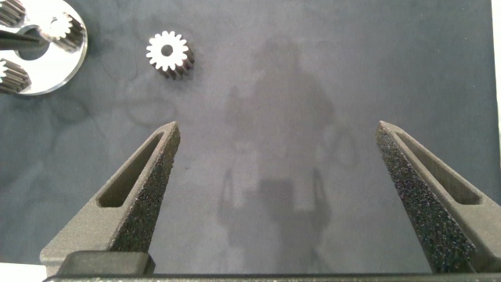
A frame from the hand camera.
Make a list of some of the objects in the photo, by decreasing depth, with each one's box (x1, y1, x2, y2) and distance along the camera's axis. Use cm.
1. round silver metal plate: [0, 0, 88, 96]; 32.1 cm
2. metal gear: [146, 31, 194, 80]; 30.8 cm
3. metal gear: [38, 13, 85, 52]; 30.1 cm

